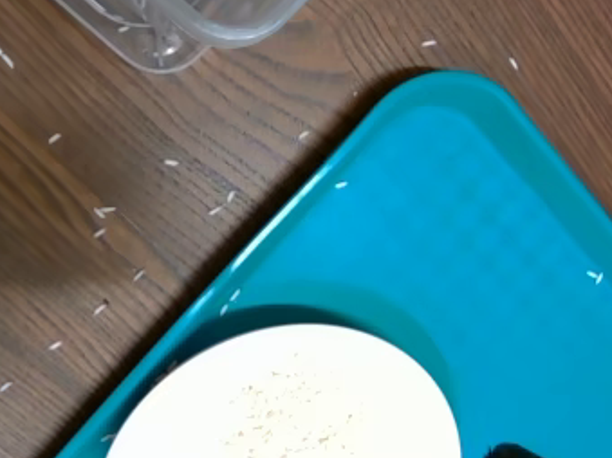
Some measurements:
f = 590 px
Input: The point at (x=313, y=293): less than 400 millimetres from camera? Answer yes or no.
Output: yes
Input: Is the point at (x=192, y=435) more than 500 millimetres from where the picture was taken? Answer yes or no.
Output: no
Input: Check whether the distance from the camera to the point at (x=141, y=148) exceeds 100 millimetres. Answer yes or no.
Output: yes
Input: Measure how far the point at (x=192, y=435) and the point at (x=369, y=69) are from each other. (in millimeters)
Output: 188
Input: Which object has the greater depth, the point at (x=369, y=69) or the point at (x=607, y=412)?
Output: point at (x=607, y=412)
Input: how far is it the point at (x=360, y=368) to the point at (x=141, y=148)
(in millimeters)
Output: 146
